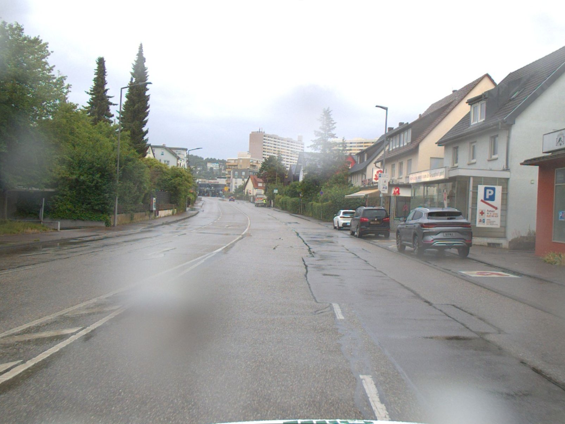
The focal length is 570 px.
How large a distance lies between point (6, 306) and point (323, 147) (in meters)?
71.6

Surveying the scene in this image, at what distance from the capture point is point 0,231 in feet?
76.3

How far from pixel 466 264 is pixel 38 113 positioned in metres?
20.8

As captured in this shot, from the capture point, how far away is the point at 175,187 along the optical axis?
67972mm

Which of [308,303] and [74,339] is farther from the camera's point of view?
[308,303]

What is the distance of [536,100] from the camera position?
28371mm

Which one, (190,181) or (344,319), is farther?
(190,181)

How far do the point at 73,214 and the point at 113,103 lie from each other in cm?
4267

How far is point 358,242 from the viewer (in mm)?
27574

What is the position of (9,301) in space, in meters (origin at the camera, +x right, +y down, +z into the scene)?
(-4.34, 1.36, 9.20)

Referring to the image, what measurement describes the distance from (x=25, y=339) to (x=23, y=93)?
16.6 m

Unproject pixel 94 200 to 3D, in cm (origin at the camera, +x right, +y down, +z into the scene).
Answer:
(-1137, -69, 3494)

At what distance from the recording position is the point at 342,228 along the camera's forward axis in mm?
42924

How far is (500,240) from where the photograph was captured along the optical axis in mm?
28337

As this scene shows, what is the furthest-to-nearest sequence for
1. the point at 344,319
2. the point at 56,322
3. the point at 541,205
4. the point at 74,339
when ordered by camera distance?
the point at 541,205 → the point at 344,319 → the point at 56,322 → the point at 74,339

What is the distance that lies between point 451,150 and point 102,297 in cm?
3100

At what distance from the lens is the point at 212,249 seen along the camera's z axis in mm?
20912

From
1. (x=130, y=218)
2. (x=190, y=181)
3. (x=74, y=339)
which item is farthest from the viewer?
(x=190, y=181)

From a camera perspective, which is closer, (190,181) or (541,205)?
(541,205)

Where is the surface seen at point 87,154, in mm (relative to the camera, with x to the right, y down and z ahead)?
(-11905, -3365, 35116)

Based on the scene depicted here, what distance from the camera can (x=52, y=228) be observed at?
91.9 feet

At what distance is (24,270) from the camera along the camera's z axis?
43.9ft

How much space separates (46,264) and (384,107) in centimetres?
2686
